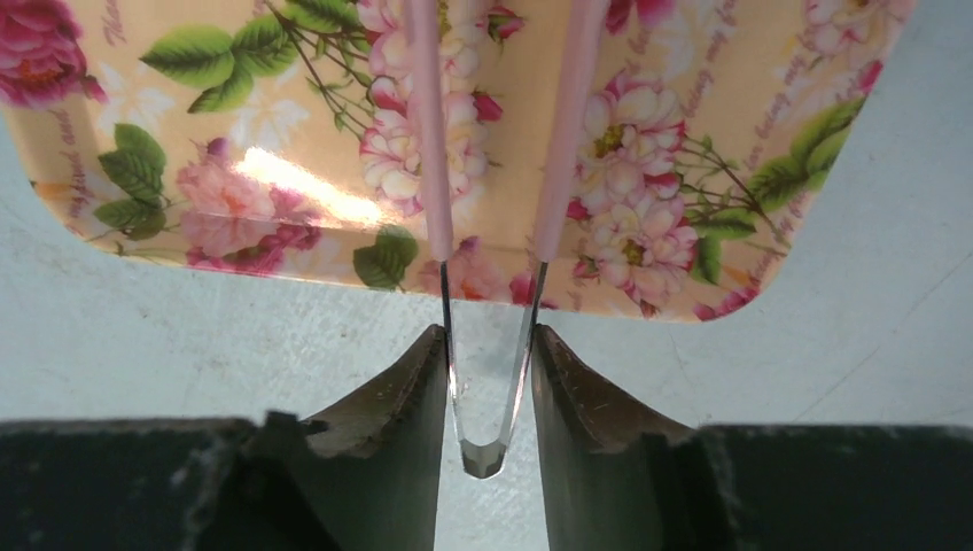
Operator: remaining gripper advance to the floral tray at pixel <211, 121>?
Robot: 4.1 cm
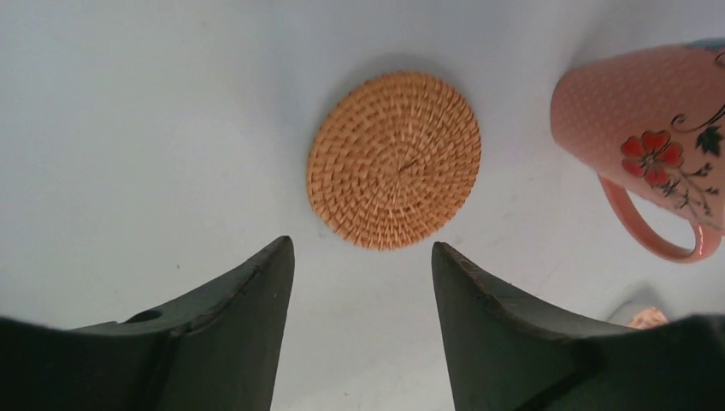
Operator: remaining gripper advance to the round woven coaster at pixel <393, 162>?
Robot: 6.1 cm
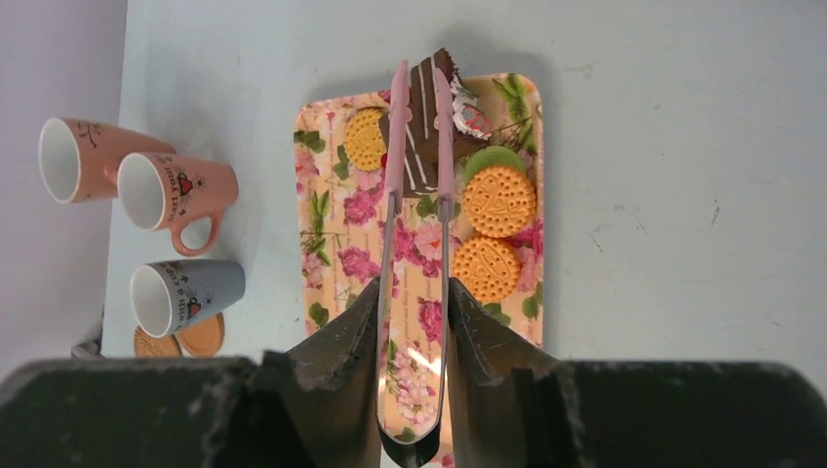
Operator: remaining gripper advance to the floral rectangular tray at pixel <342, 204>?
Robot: 17.1 cm
